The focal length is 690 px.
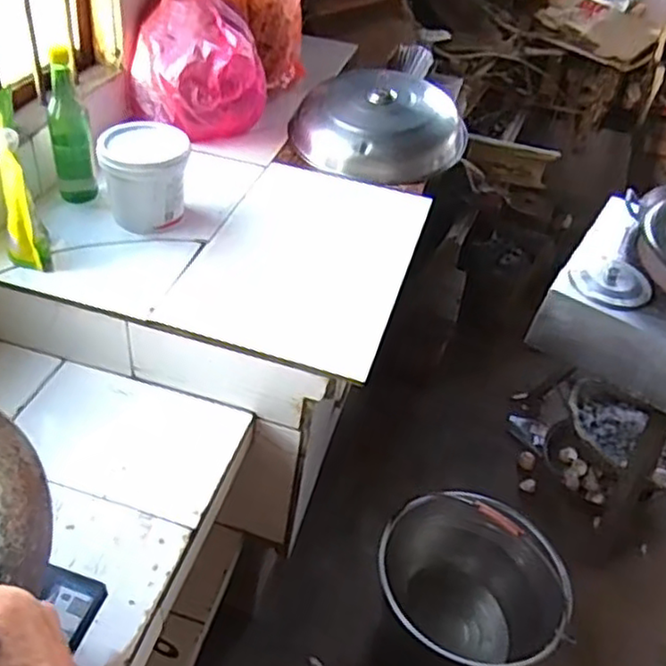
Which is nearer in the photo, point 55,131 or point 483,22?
point 55,131

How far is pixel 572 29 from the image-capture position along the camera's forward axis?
2391 millimetres

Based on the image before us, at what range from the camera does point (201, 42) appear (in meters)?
1.172

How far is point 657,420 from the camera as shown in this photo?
5.086 ft

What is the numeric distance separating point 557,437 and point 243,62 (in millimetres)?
1237

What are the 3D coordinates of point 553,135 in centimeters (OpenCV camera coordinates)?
(75.8, -68.4, 243.2)

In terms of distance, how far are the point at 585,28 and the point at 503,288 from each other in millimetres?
1025

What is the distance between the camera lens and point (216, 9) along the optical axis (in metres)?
1.209

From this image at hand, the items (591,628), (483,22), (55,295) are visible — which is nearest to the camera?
(55,295)

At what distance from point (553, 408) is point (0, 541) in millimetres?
1667

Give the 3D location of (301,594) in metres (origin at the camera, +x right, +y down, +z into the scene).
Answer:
(-0.069, 0.557, 1.460)

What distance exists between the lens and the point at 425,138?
51.19 inches

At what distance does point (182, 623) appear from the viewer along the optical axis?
3.276ft

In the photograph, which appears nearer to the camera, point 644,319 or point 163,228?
point 163,228

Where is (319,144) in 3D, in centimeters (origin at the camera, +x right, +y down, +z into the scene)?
(-2.8, -36.5, 132.7)

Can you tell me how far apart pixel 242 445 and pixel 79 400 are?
0.800ft

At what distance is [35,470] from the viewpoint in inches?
21.58

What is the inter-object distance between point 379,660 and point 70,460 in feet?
2.626

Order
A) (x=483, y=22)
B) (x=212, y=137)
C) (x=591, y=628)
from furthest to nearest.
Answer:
(x=483, y=22) → (x=591, y=628) → (x=212, y=137)

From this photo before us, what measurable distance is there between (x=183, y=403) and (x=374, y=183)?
558 millimetres

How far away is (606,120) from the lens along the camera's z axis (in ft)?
7.889

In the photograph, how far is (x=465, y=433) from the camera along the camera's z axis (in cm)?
191.1
